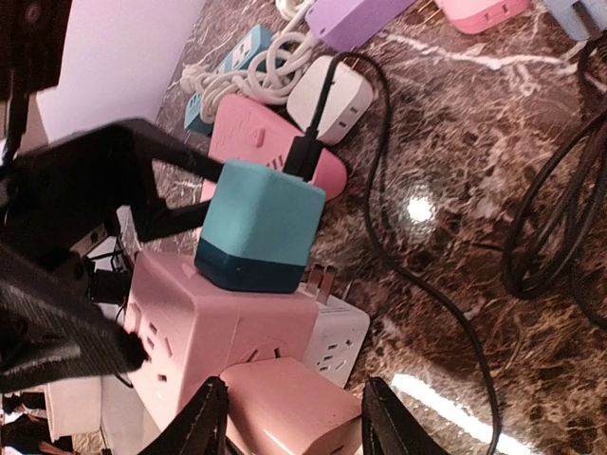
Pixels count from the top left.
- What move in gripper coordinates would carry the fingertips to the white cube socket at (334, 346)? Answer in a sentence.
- The gripper should go 1.9 cm right, 3.0 cm down and 4.9 cm forward.
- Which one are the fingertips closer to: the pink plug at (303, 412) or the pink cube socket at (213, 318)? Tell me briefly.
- The nearer one: the pink plug.
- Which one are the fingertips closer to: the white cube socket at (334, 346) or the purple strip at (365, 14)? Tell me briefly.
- The nearer one: the white cube socket.
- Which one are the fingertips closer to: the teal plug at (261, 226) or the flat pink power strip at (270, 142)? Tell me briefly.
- The nearer one: the teal plug.
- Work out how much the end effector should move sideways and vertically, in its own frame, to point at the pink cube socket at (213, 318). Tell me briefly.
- Shift 2.5 cm left and 2.1 cm up.
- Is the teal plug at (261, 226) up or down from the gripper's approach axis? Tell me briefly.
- The gripper should go up.
